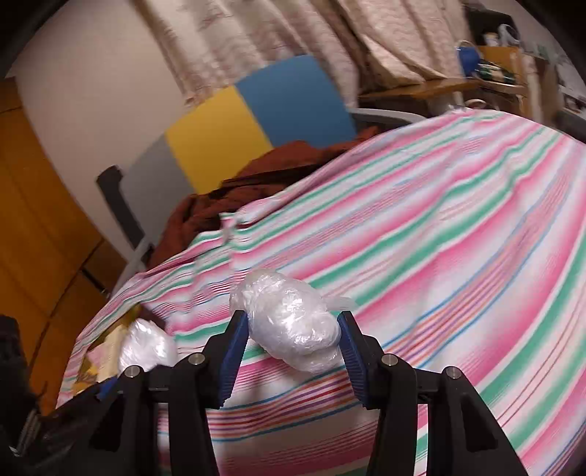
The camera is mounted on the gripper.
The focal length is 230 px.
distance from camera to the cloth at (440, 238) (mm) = 188
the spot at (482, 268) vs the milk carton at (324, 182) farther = Not visible
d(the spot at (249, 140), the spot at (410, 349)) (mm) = 909
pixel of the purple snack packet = No purple snack packet in view
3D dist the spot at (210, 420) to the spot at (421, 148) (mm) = 488
